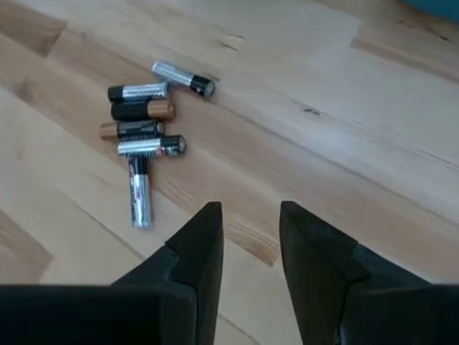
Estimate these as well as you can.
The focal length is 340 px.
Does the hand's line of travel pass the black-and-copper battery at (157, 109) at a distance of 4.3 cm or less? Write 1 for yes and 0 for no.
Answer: 0
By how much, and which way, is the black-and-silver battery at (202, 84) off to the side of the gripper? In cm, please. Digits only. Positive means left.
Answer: 2.1
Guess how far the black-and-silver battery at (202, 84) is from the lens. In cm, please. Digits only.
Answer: 23.9
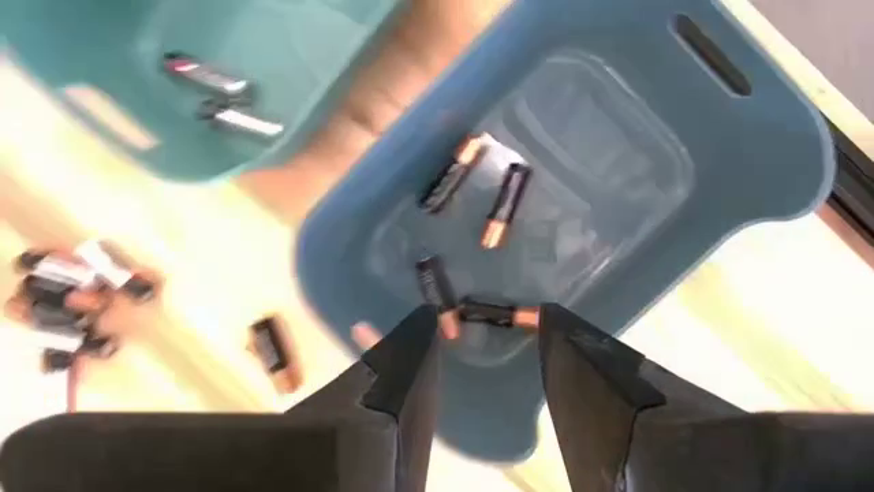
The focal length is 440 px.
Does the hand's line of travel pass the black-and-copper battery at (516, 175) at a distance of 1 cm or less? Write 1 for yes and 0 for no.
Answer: 0
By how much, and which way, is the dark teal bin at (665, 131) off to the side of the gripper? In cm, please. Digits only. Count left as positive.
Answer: -11.2
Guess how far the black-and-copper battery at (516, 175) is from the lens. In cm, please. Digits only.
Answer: 24.8
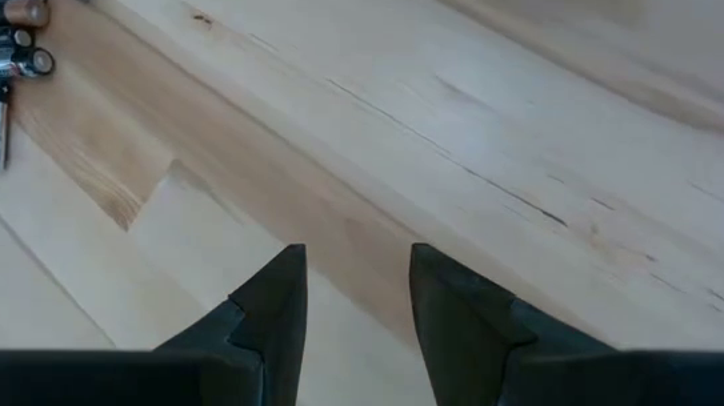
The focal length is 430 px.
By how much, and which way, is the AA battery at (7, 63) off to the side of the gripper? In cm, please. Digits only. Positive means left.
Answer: 17.0
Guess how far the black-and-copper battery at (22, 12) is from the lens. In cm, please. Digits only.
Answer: 22.3
